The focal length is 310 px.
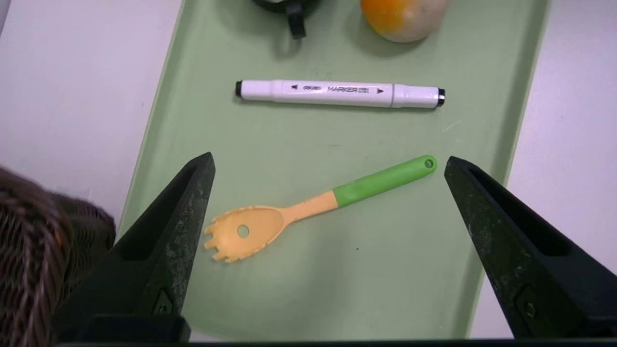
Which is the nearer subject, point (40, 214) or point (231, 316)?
point (40, 214)

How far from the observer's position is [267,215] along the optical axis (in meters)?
0.23

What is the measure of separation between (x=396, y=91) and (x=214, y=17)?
0.16m

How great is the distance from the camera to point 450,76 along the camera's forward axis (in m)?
0.23

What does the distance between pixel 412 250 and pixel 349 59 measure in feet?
0.50

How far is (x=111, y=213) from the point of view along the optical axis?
0.26m

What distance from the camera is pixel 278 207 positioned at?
0.746 ft

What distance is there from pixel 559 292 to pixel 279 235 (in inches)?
7.44

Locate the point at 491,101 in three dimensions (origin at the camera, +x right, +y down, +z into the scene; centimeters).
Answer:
(13.5, -5.4, 22.6)

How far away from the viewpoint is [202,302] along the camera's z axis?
9.52 inches

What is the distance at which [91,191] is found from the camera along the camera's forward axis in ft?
0.85

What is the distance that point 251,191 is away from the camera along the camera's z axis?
24.2cm

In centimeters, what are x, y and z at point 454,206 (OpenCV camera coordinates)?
(10.7, 2.2, 22.6)

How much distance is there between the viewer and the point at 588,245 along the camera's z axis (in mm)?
215

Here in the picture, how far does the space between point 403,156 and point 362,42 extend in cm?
9.3

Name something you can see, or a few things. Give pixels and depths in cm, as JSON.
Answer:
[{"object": "spoon", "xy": [309, 207], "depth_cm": 22.4}, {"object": "dark wicker", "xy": [29, 251], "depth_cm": 15.0}]

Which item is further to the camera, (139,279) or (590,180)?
(590,180)

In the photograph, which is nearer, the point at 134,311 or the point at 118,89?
the point at 134,311
